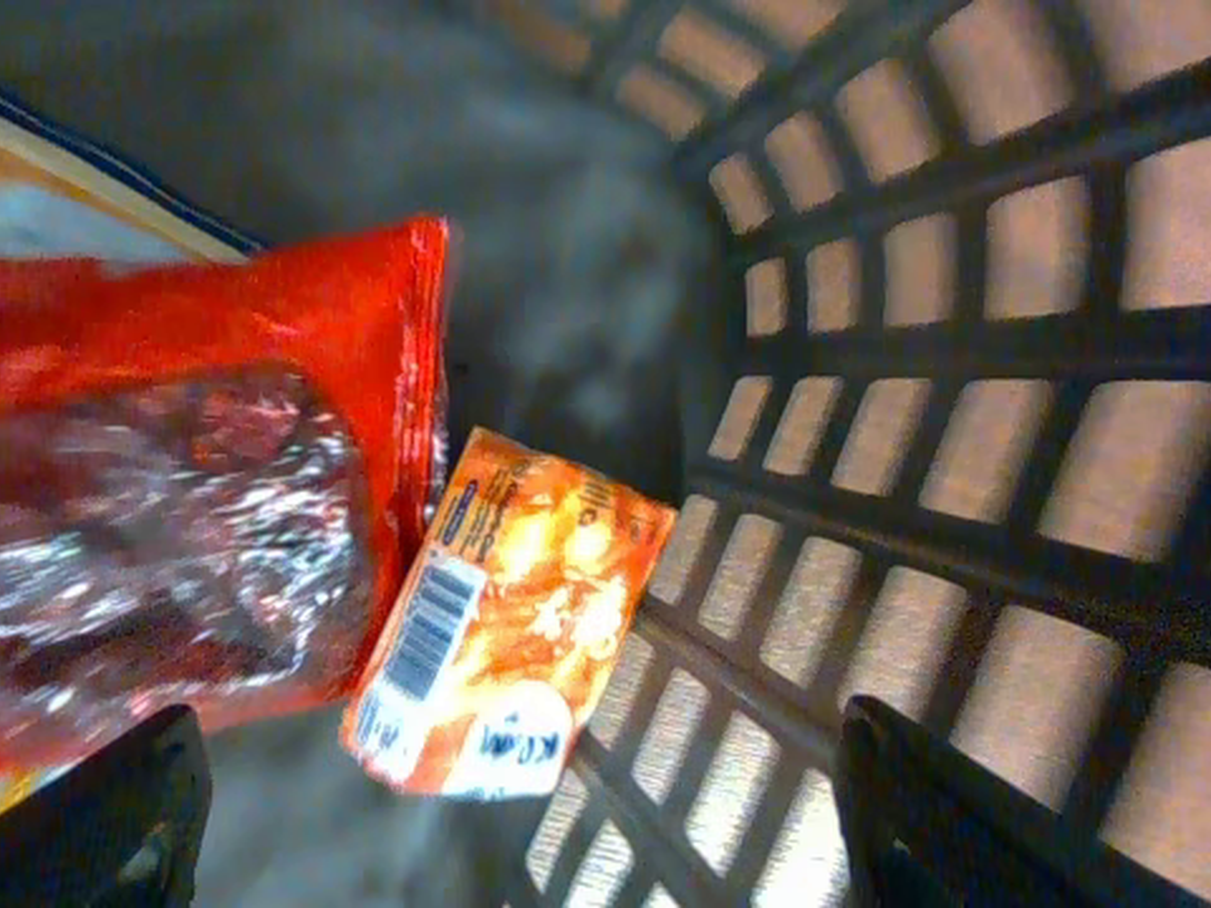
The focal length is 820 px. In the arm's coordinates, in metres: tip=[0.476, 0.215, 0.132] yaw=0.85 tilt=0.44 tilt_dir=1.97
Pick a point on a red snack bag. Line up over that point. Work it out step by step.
Red snack bag: at (79, 470)
Where the gripper would land: (452, 606)
Error right in the picture ≈ -0.065 m
Error up in the picture ≈ 0.027 m
Picture right, in the arm's axes = (cos(yaw), sin(yaw)) = (cos(0.85), sin(0.85)) = (0.660, 0.751)
Picture up, in the arm's axes = (-sin(yaw), cos(yaw)) = (-0.751, 0.660)
Move = error right × picture right + error up × picture up = -0.065 × (0.660, 0.751) + 0.027 × (-0.751, 0.660) = (-0.063, -0.031) m
New position = tip + move = (0.476, 0.215) + (-0.063, -0.031) = (0.413, 0.184) m
Length of the move = √((-0.063)² + (-0.031)²) = 0.070 m
Lined up before the move (within 0.02 m)? 0.070 ≥ 0.02, so no
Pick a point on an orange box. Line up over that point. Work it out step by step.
Orange box: at (528, 578)
Where the gripper would land: (452, 606)
Error right in the picture ≈ 0.016 m
Error up in the picture ≈ 0.005 m
Picture right, in the arm's axes = (cos(yaw), sin(yaw)) = (cos(0.85), sin(0.85)) = (0.660, 0.751)
Picture up, in the arm's axes = (-sin(yaw), cos(yaw)) = (-0.751, 0.660)
Move = error right × picture right + error up × picture up = 0.016 × (0.660, 0.751) + 0.005 × (-0.751, 0.660) = (0.007, 0.015) m
New position = tip + move = (0.476, 0.215) + (0.007, 0.015) = (0.483, 0.230) m
Length of the move = √(0.007² + 0.015²) = 0.017 m
Lined up before the move (within 0.02 m)? 0.017 < 0.02, so yes
